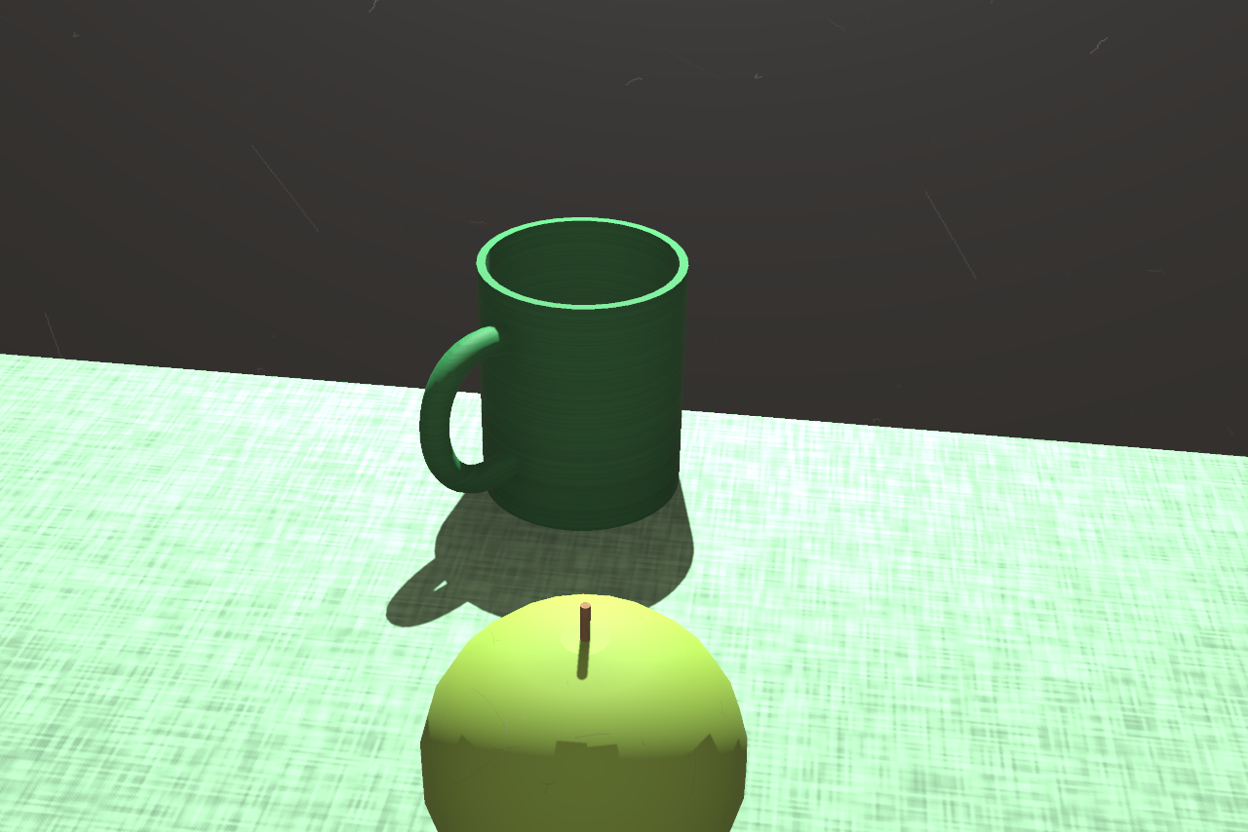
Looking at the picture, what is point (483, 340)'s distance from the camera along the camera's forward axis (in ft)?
1.623

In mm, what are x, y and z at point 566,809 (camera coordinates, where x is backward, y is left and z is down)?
(-347, 13, 89)

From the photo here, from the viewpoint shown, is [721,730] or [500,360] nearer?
[721,730]

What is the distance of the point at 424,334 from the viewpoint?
77.7 cm

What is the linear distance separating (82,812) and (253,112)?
0.399 m

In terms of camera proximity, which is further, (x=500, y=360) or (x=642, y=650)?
(x=500, y=360)

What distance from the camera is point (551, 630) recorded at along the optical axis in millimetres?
371

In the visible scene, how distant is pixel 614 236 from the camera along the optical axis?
550mm

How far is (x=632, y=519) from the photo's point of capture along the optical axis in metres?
0.539

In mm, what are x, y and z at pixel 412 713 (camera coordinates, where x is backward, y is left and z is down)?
(-455, 63, 88)

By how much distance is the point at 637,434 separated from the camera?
0.521 metres

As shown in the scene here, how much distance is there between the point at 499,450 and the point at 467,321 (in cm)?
24.6

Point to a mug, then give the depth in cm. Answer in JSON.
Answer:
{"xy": [570, 374], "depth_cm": 50.3}

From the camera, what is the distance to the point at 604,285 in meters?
0.562

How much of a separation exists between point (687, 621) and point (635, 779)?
5.81 inches

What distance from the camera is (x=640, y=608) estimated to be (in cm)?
38.7

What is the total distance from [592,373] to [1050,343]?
31.7 cm

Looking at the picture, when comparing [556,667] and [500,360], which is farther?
[500,360]
